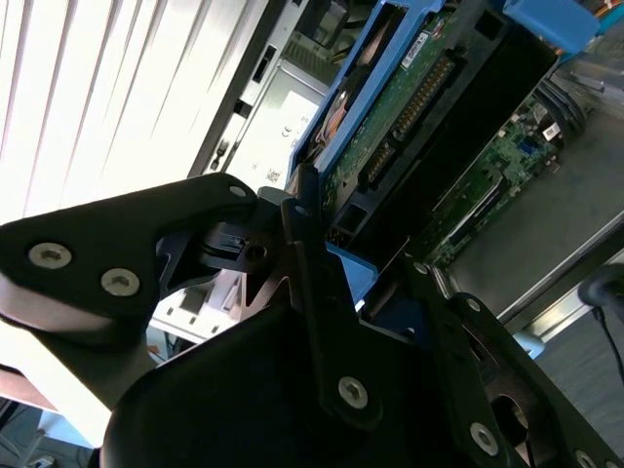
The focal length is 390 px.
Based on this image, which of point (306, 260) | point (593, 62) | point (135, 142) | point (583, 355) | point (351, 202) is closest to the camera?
point (306, 260)

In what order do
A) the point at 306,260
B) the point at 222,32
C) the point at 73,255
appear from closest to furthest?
the point at 73,255 → the point at 306,260 → the point at 222,32

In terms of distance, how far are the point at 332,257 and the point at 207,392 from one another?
0.157 ft

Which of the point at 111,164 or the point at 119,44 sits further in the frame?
the point at 111,164

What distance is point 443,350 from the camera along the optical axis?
0.289 ft

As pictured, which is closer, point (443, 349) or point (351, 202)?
point (443, 349)

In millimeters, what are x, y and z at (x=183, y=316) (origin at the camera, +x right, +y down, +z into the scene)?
(-211, 140, 638)

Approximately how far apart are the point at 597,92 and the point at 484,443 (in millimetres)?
381

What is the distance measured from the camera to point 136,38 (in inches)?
16.24

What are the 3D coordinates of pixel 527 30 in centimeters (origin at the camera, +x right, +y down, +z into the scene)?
(5.3, -4.9, 9.3)

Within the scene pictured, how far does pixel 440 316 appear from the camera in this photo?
0.332 ft

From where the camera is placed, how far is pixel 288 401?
0.067 metres

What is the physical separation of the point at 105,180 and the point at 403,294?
49.6cm

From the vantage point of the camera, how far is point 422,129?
109 millimetres

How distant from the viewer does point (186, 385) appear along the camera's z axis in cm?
6.2

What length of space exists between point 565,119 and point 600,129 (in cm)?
8.4

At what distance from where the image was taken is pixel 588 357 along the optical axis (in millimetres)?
1901

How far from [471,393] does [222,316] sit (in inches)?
23.35

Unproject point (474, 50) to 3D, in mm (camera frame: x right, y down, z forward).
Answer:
(42, -47, 98)

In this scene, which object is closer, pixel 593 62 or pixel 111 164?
pixel 593 62

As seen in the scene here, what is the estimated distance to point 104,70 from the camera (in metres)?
0.431

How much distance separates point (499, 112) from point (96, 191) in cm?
53.3

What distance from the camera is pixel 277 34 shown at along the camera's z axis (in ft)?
0.845
